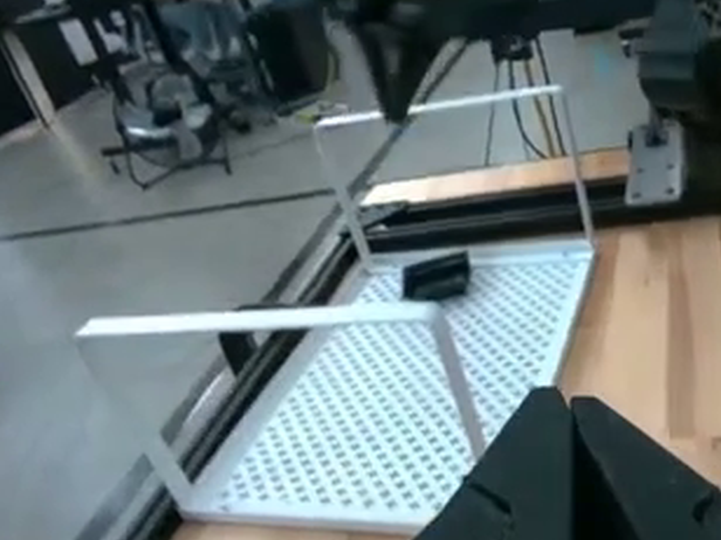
depth to point (1, 389) ... 285 centimetres
point (202, 524) camera distance ... 52 centimetres
point (551, 218) camera depth ... 70 centimetres
depth at point (209, 230) ... 353 centimetres
point (356, 342) camera distance ... 65 centimetres
how much farther point (24, 295) is than point (504, 323) ... 293 centimetres
